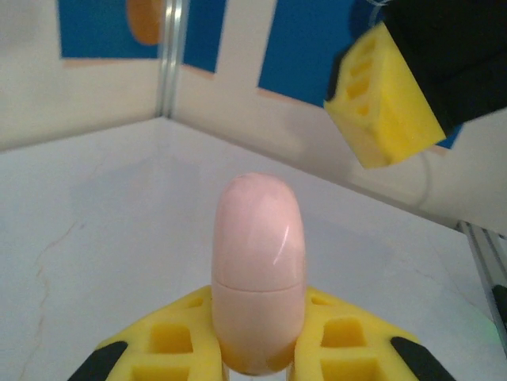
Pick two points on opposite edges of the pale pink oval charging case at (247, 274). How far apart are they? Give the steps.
True size ≈ 1.9 cm
Opposite edges: (211, 274), (305, 274)
Size in the image = 305 − 211 = 94 px
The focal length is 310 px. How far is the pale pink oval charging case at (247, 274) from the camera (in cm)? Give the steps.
Depth = focal length × true size ÷ size in the image = 310 × 1.9 ÷ 94 = 6.3 cm
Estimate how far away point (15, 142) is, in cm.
50.8
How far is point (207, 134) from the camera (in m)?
0.727
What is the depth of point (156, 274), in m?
0.324
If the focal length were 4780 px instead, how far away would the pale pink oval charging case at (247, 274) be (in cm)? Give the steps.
Depth = focal length × true size ÷ size in the image = 4780 × 1.9 ÷ 94 = 96.6 cm
